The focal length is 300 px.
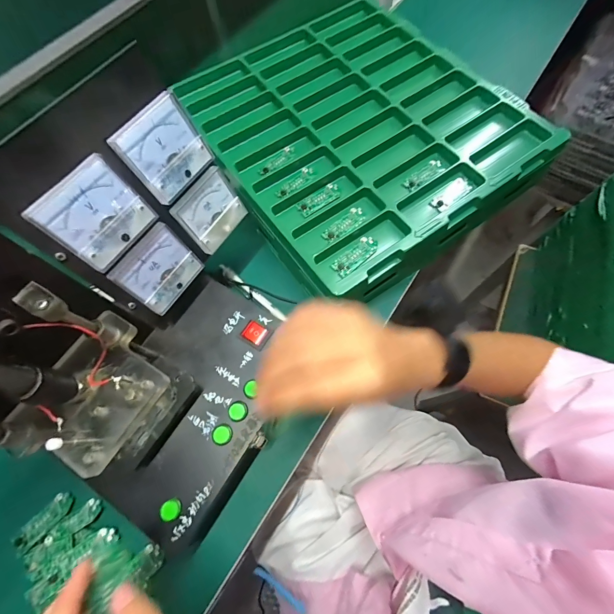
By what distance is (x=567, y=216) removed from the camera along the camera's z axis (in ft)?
2.18

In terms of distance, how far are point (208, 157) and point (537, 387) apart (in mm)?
378

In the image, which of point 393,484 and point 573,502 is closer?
point 573,502

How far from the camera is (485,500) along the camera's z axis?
25.7 cm

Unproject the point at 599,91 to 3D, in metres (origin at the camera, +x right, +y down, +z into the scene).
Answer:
(0.652, -0.478, 0.683)

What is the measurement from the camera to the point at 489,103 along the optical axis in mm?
425

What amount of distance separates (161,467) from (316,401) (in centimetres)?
17.6

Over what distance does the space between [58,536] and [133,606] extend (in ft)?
0.50

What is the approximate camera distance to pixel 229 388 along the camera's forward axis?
0.948 feet

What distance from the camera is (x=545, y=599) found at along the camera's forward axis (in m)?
0.19

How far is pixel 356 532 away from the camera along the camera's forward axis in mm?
387

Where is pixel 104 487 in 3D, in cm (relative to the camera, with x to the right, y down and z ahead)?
(-17.4, 15.5, 25.8)

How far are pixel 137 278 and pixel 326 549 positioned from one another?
41.4 centimetres

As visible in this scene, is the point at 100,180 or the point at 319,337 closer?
the point at 319,337

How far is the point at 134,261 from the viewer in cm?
26.2

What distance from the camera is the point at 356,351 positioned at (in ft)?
0.63

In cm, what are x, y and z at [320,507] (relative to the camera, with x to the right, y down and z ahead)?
(2.0, 28.5, 41.7)

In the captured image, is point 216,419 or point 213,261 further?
point 213,261

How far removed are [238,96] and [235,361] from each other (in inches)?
14.53

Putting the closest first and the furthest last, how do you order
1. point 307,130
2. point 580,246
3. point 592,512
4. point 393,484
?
point 592,512
point 393,484
point 307,130
point 580,246

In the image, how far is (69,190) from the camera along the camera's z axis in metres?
0.22

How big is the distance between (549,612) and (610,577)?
0.161 feet

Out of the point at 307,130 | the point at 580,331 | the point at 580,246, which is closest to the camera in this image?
the point at 307,130
